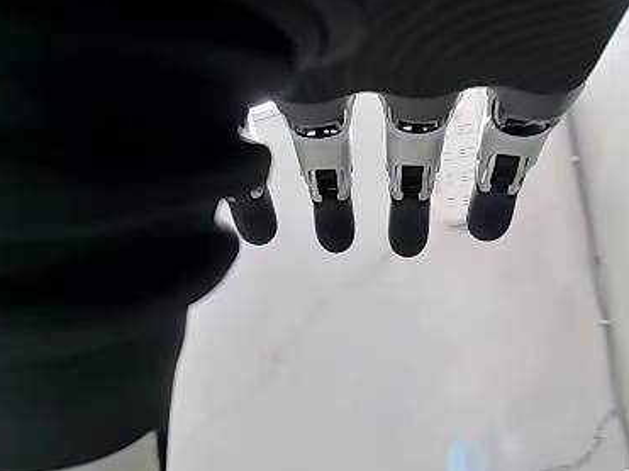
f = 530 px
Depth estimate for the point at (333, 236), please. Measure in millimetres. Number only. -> 203
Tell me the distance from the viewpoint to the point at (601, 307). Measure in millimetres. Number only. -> 645
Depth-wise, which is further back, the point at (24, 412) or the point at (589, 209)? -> point at (589, 209)
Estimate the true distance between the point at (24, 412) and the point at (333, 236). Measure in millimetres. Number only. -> 150
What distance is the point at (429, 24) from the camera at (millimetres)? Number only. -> 82
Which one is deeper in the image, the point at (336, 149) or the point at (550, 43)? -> point at (336, 149)
